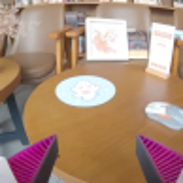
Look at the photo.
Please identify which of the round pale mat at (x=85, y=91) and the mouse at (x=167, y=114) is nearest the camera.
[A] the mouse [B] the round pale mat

A

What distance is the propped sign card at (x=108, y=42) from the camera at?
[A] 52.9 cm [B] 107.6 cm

B

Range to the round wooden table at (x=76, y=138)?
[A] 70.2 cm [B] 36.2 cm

B

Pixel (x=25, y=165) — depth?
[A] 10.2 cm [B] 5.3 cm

A

